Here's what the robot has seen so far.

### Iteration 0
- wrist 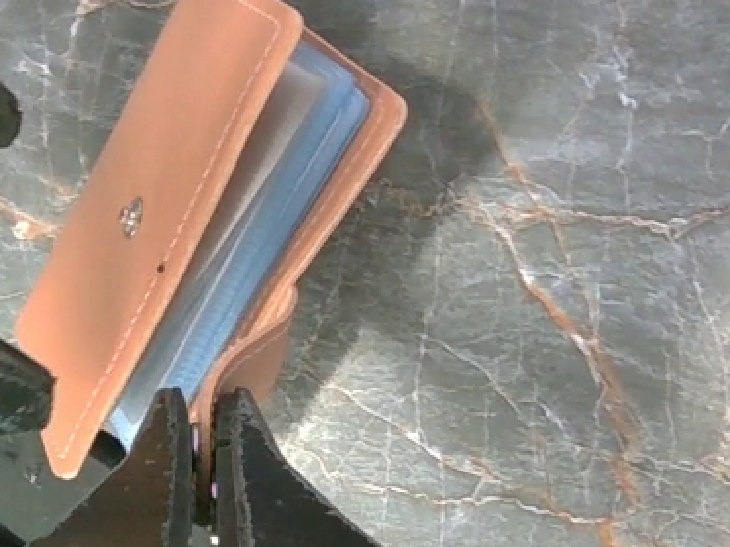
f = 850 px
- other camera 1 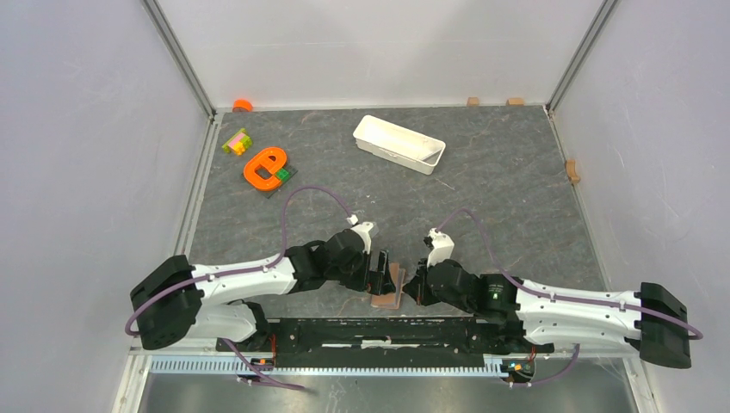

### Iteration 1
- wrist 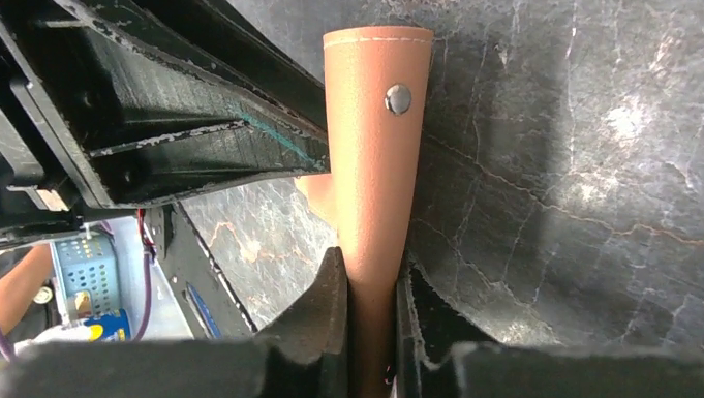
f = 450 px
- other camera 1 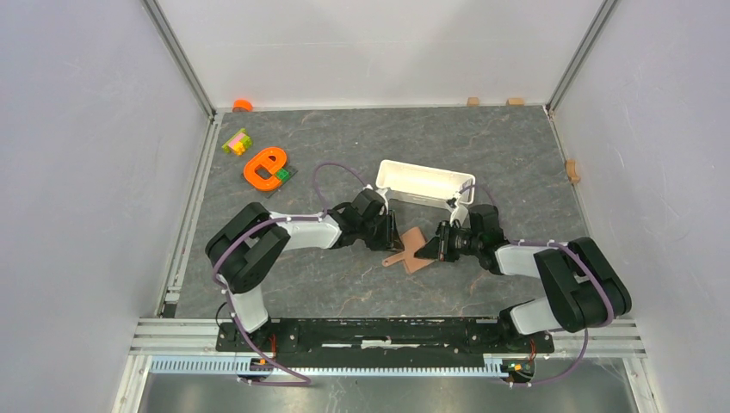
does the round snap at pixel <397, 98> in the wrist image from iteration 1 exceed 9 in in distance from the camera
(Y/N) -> N
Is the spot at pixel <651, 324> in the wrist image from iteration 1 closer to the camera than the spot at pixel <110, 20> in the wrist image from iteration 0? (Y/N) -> Y
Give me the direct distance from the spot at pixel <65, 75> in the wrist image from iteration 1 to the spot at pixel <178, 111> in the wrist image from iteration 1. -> 1.2 in
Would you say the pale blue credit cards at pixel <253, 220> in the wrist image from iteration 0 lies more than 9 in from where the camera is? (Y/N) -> N
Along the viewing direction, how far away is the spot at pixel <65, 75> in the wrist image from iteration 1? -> 5.2 in
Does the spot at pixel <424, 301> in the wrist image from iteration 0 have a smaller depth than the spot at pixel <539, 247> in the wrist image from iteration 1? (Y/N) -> N
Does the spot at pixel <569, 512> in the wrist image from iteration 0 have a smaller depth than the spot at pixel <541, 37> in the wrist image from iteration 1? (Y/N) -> N
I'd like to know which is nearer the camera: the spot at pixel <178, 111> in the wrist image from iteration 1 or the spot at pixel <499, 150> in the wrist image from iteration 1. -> The spot at pixel <499, 150> in the wrist image from iteration 1
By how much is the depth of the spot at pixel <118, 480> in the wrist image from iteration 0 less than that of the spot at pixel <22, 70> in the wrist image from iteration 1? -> 1.6 in
